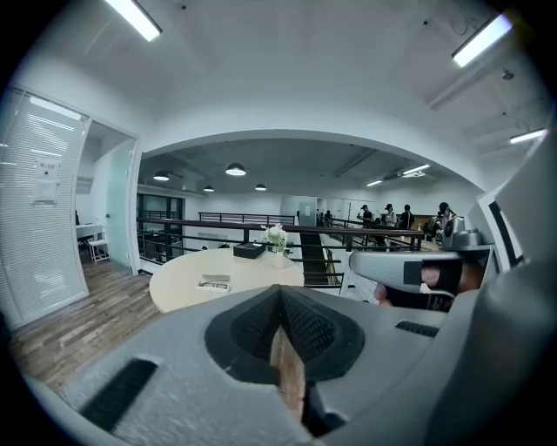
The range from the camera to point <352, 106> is 1.26 m.
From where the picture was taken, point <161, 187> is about 4.14 m away.
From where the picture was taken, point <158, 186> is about 4.04 m away.
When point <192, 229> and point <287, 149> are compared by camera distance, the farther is point <192, 229>.
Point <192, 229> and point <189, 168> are 3.35 m apart.
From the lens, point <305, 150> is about 4.21 m away.
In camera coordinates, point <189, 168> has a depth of 4.81 m.
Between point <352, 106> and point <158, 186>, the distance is 6.35 m.
